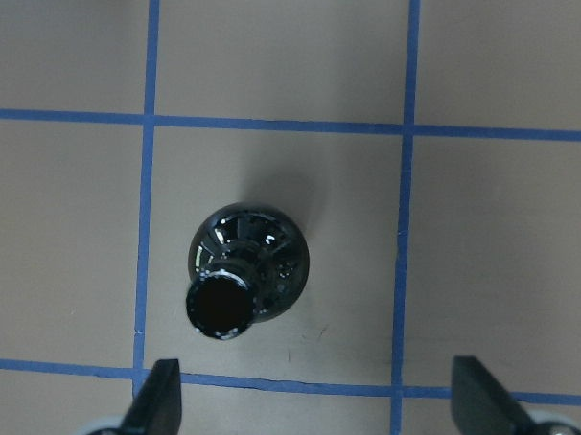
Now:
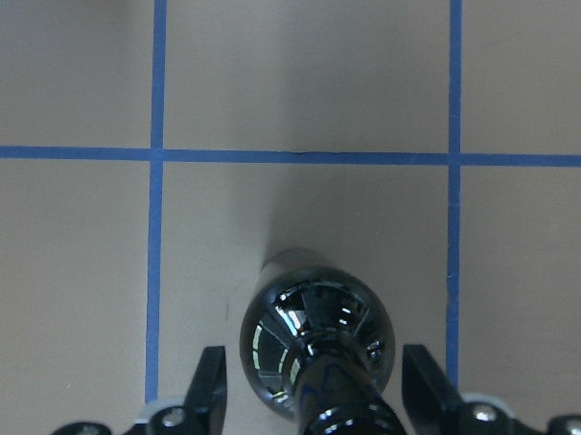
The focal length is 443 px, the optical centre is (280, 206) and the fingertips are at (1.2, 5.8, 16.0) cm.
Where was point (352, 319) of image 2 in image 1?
[274, 243]
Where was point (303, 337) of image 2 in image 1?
[228, 244]
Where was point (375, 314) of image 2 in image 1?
[295, 244]
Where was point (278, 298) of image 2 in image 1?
[219, 222]
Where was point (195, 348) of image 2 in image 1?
[177, 286]
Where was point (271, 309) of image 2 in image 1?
[211, 230]
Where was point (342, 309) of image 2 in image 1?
[268, 236]
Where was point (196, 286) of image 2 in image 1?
[179, 233]
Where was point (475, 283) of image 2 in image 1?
[422, 240]
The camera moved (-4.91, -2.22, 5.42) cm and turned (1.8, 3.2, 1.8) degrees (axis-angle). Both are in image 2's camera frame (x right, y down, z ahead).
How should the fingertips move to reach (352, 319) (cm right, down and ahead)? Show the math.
Same point in image 1: (274, 243)
Lens distortion: small
Corrected for the turn = (274, 243) rotated by (-1.8, -3.2, -1.8) degrees = (251, 258)
Parallax in x = 251 - 352 = -101 px
Pixels from centre = 251 - 280 = -29 px
Depth = (focal length · move right - pixels from centre · move ahead) / parallax = (443 · (-4.91) - (-29) · 5.42) / (-101) = (-2175.13 - (-157.18)) / (-101) = -2017.95 / (-101) = 20.0 cm
Right of the camera = (x - centre x) · depth / focal length = (352 - 280) · 20.0 / 443 = 3.3 cm
Down from the camera = (y - centre y) · depth / focal length = (319 - 206) · 20.0 / 443 = 5.1 cm
From the fingertips = (right, down, depth) - fingertips = (3.3, 5.1, 20.0) - (1.2, 5.8, 16.0) = (2.1, -0.7, 4.0) cm
If I closed now, would that point be between the fingertips? no
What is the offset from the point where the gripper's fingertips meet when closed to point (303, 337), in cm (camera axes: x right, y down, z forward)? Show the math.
Same point in image 1: (228, 244)
Lens distortion: small
Corrected for the turn = (228, 244) rotated by (-1.8, -3.2, -1.8) degrees = (204, 260)
Parallax in x = 204 - 303 = -99 px
Pixels from centre = 204 - 280 = -76 px
Depth = (focal length · move right - pixels from centre · move ahead) / parallax = (443 · (-4.91) - (-76) · 5.42) / (-99) = (-2175.13 - (-411.92)) / (-99) = -1763.21 / (-99) = 17.8 cm
Right of the camera = (x - centre x) · depth / focal length = (303 - 280) · 17.8 / 443 = 0.9 cm
Down from the camera = (y - centre y) · depth / focal length = (337 - 206) · 17.8 / 443 = 5.3 cm
From the fingertips = (right, down, depth) - fingertips = (0.9, 5.3, 17.8) - (1.2, 5.8, 16.0) = (-0.3, -0.5, 1.8) cm
If I closed now, would that point be between the fingertips? no
